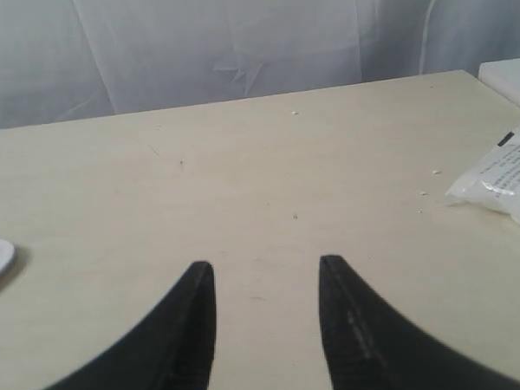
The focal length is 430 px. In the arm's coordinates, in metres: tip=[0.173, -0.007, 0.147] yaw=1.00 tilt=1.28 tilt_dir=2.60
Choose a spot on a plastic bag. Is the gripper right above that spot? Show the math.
Plastic bag: pixel (505, 177)
Spot straight below the gripper: below the image
Offset right in the image ≈ 0.202 m
Offset up in the image ≈ 0.221 m
Image right, in the arm's axes = (cos(yaw), sin(yaw)) = (cos(1.00), sin(1.00)) = (0.540, 0.841)
Image up, in the arm's axes = (-sin(yaw), cos(yaw)) = (-0.841, 0.540)
Move = offset right × image right + offset up × image up = 0.202 × (0.540, 0.841) + 0.221 × (-0.841, 0.540) = (-0.077, 0.289) m
Target = tip + move = (0.173, -0.007) + (-0.077, 0.289) = (0.096, 0.282) m
Distance to move = √((-0.077)² + 0.289²) = 0.299 m
Lined up (within 0.02 m)? 0.299 ≥ 0.02, so no
